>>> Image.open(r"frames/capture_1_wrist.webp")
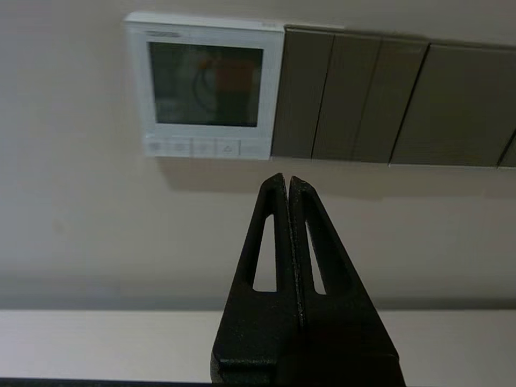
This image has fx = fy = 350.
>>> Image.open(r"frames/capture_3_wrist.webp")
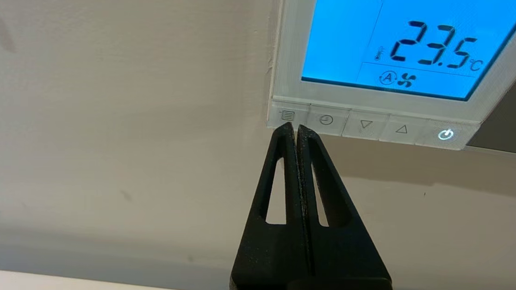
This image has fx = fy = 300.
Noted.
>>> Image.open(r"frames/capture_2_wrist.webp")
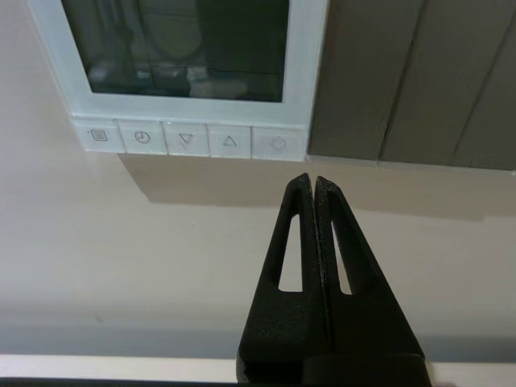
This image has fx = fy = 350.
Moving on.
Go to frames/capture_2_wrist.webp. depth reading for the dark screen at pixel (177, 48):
10.9 cm
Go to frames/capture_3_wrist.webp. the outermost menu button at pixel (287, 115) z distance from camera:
12.1 cm
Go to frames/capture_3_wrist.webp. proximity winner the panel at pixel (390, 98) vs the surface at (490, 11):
the surface at (490, 11)
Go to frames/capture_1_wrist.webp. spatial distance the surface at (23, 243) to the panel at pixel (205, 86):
22.7 cm
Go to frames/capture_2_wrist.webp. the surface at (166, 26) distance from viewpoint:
10.5 cm
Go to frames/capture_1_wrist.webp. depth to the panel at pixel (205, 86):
20.6 cm
